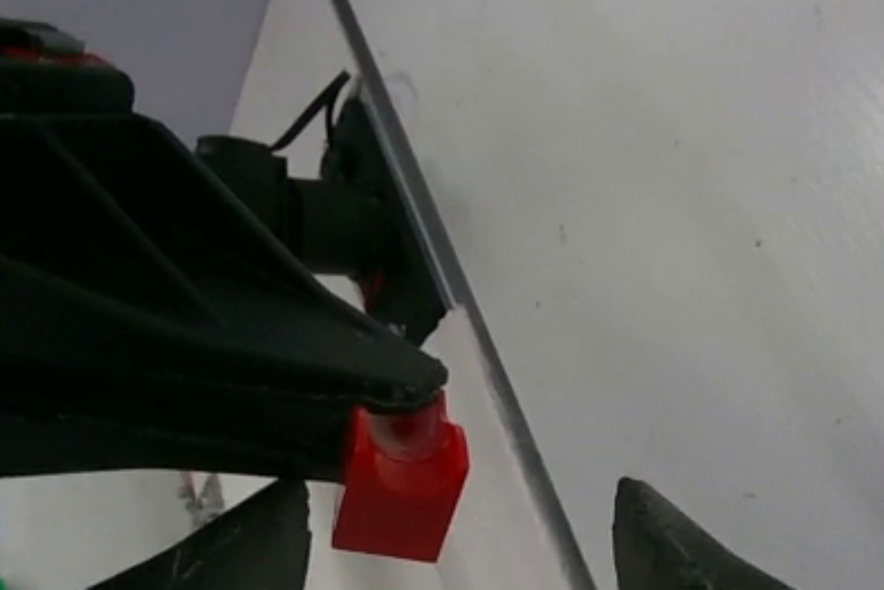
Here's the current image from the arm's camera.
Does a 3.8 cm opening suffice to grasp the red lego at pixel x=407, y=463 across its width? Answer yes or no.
Yes.
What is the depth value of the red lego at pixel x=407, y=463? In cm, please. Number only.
13.3
